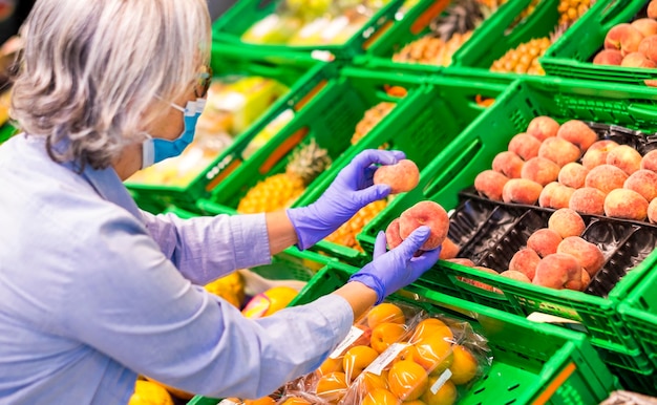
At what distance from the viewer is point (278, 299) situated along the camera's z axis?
10.1 feet

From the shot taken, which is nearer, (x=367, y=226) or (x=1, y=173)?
(x=1, y=173)

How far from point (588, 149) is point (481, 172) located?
392mm

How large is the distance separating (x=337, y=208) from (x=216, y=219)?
1.27 feet

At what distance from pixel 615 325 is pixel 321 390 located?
2.80 feet

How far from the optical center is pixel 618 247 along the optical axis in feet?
7.50

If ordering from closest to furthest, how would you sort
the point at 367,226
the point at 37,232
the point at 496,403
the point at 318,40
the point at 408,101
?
the point at 37,232 → the point at 496,403 → the point at 367,226 → the point at 408,101 → the point at 318,40

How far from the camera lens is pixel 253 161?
3.78 metres

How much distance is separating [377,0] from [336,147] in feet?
4.09

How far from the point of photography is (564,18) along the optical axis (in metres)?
3.53

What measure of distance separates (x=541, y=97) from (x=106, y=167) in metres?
1.89

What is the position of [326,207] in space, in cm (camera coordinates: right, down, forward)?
(-1, 2, 253)

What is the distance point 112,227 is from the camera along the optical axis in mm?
1674

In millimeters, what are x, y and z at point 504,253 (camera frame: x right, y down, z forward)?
(572, 166, 2539)

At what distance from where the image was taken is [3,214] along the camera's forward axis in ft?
5.72

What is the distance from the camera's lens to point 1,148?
6.37 feet

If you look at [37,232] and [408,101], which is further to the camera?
[408,101]

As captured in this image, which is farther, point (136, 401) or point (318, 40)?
point (318, 40)

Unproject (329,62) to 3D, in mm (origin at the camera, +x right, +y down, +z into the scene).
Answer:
(3, -730, 4066)

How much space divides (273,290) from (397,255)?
1.02 m

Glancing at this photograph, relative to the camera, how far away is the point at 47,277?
1649 mm

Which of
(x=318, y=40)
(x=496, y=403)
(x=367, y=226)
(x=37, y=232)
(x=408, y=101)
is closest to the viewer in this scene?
(x=37, y=232)

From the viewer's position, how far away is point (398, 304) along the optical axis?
8.43 feet
